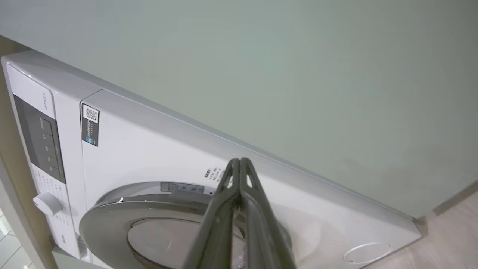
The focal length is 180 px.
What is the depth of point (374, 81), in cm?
23.1
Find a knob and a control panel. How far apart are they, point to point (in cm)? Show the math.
Knob: pixel (46, 203), depth ~ 38.2 cm
Control panel: pixel (41, 138), depth ~ 29.9 cm
Difference across the image ~ 16.2 cm
Depth difference = 38.2 - 29.9 = 8.3 cm
Total distance = sqrt(difference across the image**2 + depth difference**2) = sqrt(16.2**2 + 8.3**2) = 18.2 cm
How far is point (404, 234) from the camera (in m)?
0.397
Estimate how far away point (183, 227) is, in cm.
40.0
